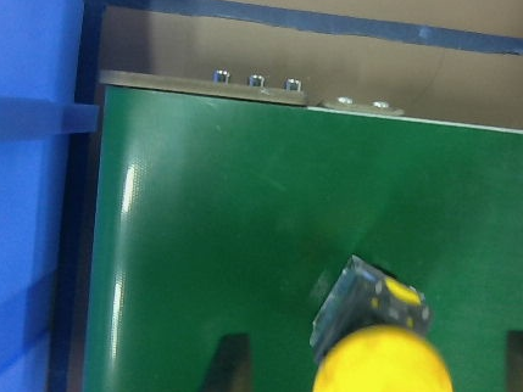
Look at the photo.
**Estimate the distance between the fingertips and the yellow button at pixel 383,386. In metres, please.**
0.014 m

